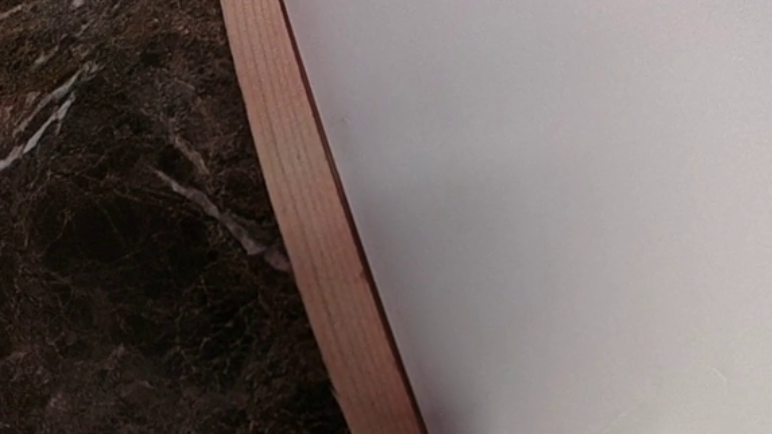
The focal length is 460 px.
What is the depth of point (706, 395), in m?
0.13
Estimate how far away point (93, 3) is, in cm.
11.5
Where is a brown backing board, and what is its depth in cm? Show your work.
Position in the image: (313, 213)
Endpoints: (303, 298), (369, 275)
Size in the image = sqrt((369 - 303)^2 + (298 - 275)^2) = 70 px
True size: about 1.6 cm
Distance = focal length * true size / size in the image = 460 * 1.6 / 70 = 10.5 cm
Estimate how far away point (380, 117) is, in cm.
12.3
